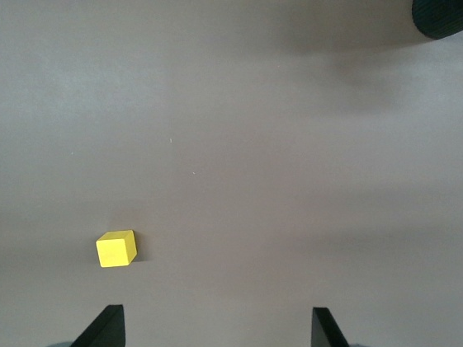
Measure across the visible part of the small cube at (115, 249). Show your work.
Physical size ≈ 6.7 cm
Endpoints: (97, 251), (136, 247)
Size in pixels = √((136 − 97)² + (251 − 247)²) = 39 px
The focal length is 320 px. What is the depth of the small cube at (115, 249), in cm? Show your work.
Distance = focal length × physical size / size in pixels = 320 × 6.7 / 39 = 55.0 cm
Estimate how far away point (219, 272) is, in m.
0.600
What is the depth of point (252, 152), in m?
0.552
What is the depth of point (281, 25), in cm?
50.9
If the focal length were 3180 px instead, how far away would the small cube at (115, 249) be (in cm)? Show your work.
Distance = focal length × physical size / size in pixels = 3180 × 6.7 / 39 = 546.3 cm
